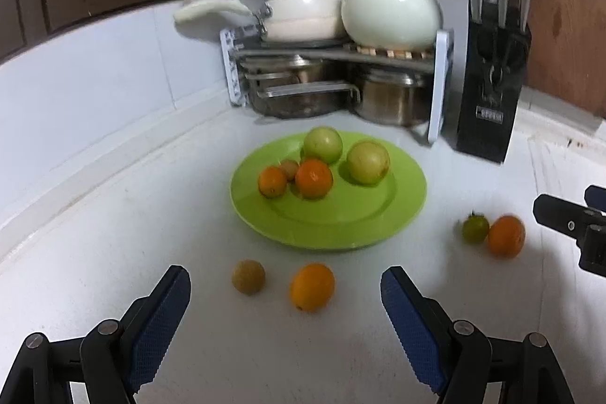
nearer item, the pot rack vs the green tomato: The green tomato
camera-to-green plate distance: 27 centimeters
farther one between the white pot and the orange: The white pot
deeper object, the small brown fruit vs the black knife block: The black knife block
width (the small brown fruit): 3 centimeters
